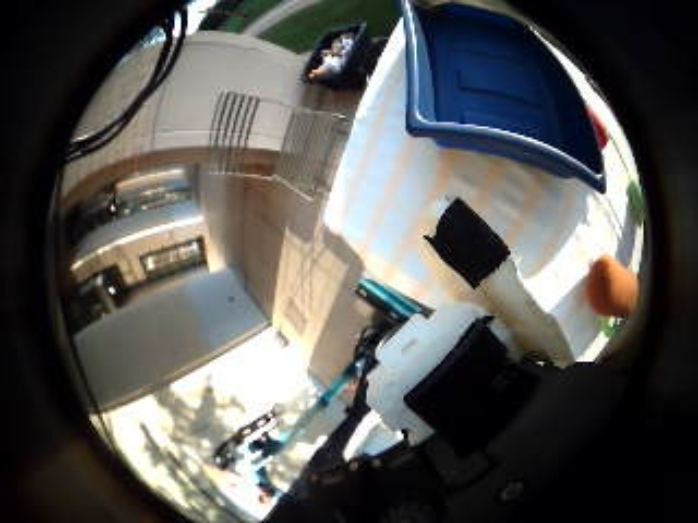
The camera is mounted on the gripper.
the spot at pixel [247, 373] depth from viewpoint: 2.12 metres
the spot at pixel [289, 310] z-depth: 2.25 metres
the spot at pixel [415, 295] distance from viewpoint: 0.29 metres
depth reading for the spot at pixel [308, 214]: 1.49 metres
